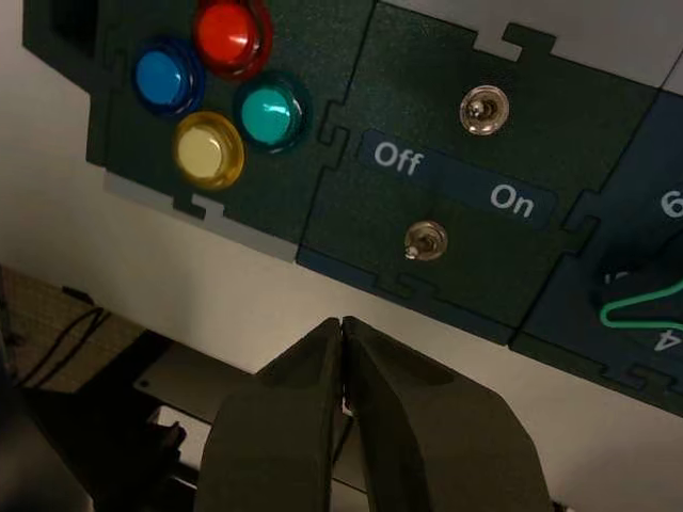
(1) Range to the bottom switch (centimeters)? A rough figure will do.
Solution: 18 cm
